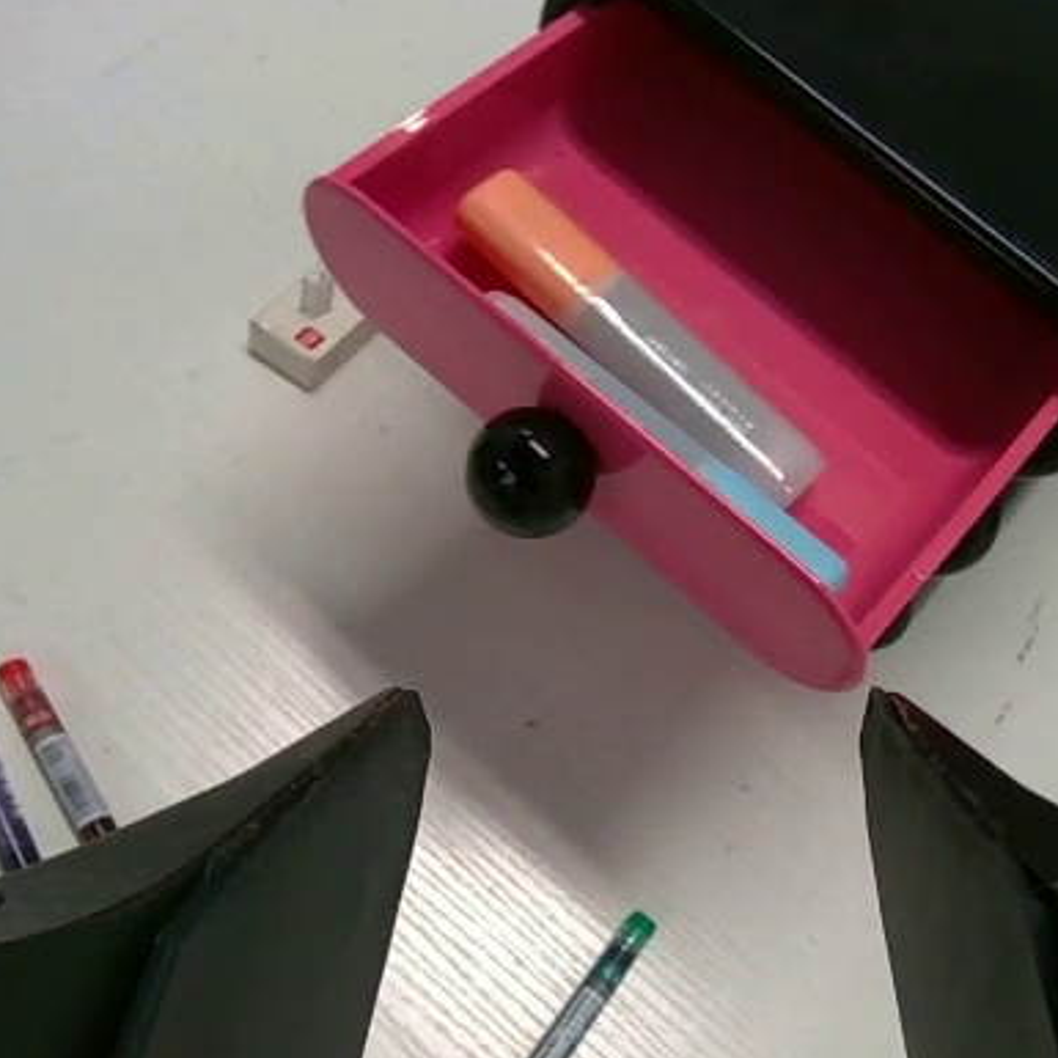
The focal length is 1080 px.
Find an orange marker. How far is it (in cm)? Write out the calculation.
Location: (512, 223)
Endpoints: (475, 189), (800, 493)
Size in pixels = √((800 − 475)² + (493 − 189)²) = 445 px
Actual size ≈ 11.6 cm
Distance from the camera = focal length × actual size ÷ size in pixels = 1080 × 11.6 ÷ 445 = 28.2 cm
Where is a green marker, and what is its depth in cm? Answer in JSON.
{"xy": [550, 1056], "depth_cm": 31.2}
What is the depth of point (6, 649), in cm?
32.9
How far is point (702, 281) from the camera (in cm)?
30.6
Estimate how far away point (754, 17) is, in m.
0.279
